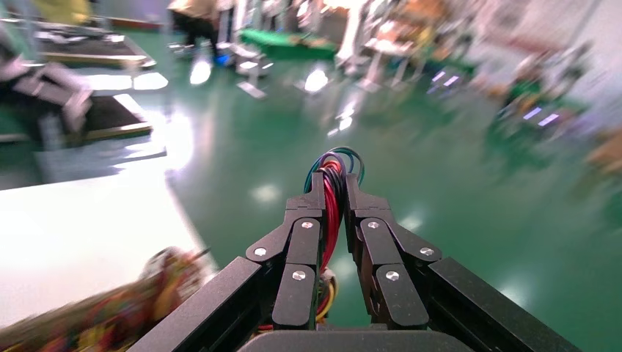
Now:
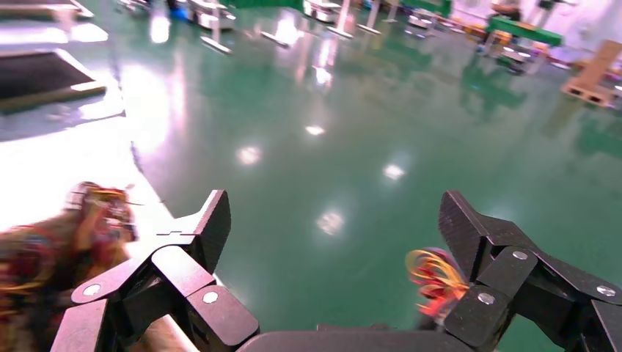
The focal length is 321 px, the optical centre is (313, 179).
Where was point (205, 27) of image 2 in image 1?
[241, 74]
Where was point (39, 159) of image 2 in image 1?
[95, 199]
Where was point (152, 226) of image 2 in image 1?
hidden
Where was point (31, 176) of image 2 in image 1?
[87, 215]
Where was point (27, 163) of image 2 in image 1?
[85, 202]
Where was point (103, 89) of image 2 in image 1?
[149, 129]
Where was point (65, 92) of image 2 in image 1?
[116, 129]
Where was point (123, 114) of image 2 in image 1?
[164, 153]
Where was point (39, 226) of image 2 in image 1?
[125, 289]
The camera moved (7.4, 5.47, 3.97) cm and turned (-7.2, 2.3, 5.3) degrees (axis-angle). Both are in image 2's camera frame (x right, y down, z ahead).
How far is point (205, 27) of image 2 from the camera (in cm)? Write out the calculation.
Same point in image 1: (241, 74)
Lens distortion: small
Without the rotation = (241, 74) rotated by (7.2, -2.3, -5.3) degrees = (211, 34)
Parallax in y = 34 - 27 = 7 px, too small to triangulate
Estimated depth ~ 387.4 cm
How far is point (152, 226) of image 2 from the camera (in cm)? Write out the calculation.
Same point in image 1: hidden, so can't triangulate
Estimated depth ~ 73.9 cm
